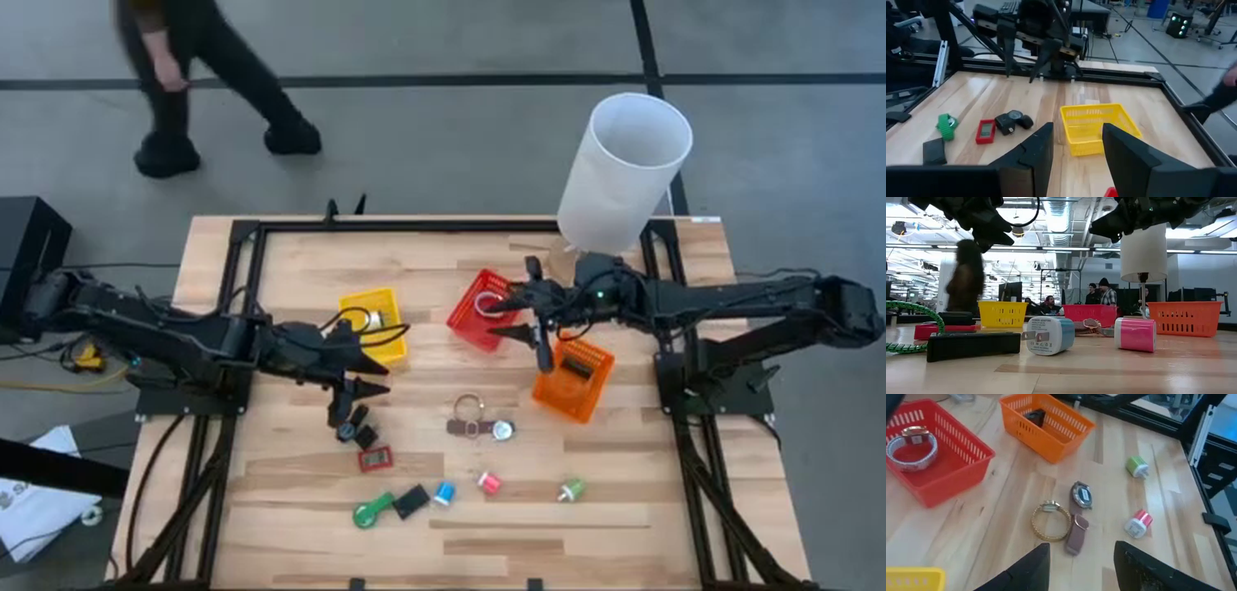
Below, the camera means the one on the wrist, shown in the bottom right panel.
Work out where to send the fingers, relative to themselves, to reach the red bin @ (933, 453). (Unit: inches) A rough figure will do. Answer: The fingertips need to go 8 in left, 1 in up and 9 in forward.
Work out where to send the fingers, relative to themselves, to reach the orange bin @ (1046, 422). (Unit: inches) A rough figure will do. Answer: The fingertips need to go 2 in left, 3 in up and 16 in forward.
find the forward offset of the gold watch @ (1049, 522) from the fingertips along the gripper's axis
(Unit: inches) A rough figure will do. Answer: 8 in.
